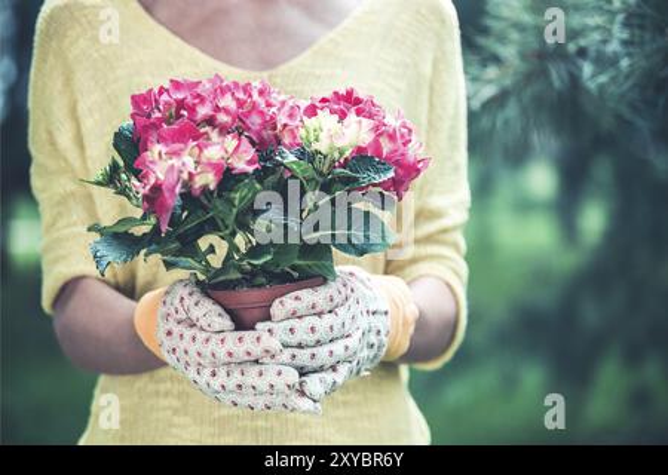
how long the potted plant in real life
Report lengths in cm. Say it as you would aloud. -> thirty centimetres
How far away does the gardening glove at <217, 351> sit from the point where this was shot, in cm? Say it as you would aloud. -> one hundred seventy centimetres
